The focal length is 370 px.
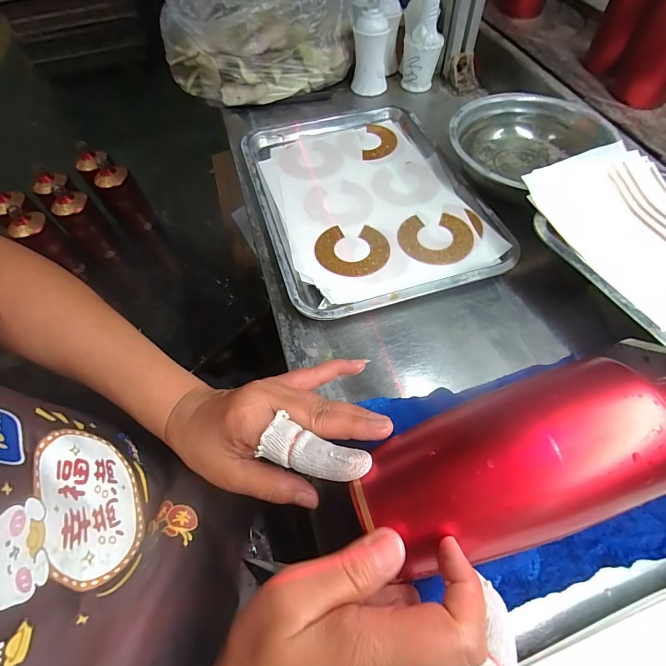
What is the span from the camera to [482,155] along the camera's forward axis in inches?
19.31

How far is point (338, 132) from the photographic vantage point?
1.839 ft

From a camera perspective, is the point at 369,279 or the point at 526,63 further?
the point at 526,63

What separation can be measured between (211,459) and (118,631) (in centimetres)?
9.3

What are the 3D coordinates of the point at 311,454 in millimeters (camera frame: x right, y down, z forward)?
(-13, 73, 220)

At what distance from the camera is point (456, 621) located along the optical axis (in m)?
0.150

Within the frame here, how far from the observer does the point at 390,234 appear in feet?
1.441

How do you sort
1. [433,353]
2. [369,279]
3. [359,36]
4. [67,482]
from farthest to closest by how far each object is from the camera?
1. [359,36]
2. [369,279]
3. [433,353]
4. [67,482]

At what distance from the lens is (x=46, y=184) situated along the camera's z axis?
0.868 metres

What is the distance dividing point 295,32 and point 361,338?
50.9 cm

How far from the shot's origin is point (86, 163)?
890 millimetres

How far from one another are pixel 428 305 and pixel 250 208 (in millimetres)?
254

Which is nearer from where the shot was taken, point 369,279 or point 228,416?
point 228,416

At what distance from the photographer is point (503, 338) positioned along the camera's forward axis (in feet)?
1.219

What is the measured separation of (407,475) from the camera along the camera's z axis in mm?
211

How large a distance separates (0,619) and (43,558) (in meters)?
0.028

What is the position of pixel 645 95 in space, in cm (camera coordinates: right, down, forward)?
(44.7, -34.0, 52.9)

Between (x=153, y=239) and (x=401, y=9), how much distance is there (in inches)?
29.70

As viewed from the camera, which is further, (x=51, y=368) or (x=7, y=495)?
(x=51, y=368)

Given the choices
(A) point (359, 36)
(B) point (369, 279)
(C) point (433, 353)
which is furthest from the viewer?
(A) point (359, 36)

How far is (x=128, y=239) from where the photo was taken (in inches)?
36.92

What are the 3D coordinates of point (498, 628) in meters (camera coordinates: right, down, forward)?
(0.074, 0.132, 0.166)

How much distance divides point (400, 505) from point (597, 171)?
1.293ft
